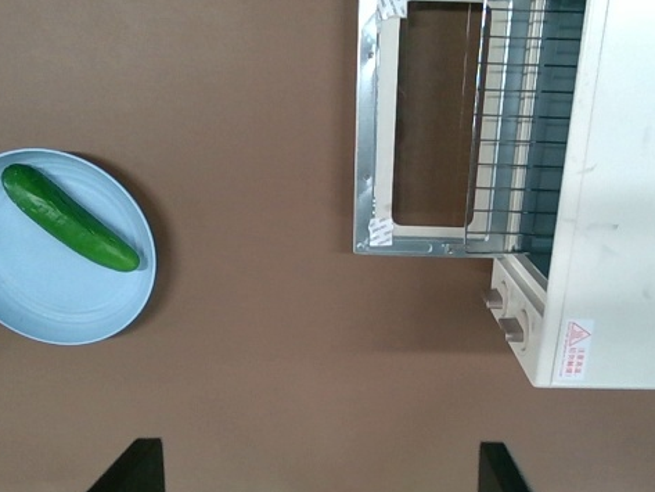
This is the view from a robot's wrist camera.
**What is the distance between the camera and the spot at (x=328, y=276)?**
Somewhere near 63.0 centimetres.

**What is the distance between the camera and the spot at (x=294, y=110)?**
Somewhere near 57.7 centimetres.

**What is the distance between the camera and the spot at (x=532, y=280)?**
Somewhere near 44.7 centimetres.

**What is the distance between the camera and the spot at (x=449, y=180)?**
Somewhere near 59.3 centimetres.

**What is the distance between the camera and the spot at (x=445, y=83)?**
Somewhere near 56.3 centimetres.

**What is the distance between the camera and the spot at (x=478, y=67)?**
Somewhere near 52.3 centimetres.

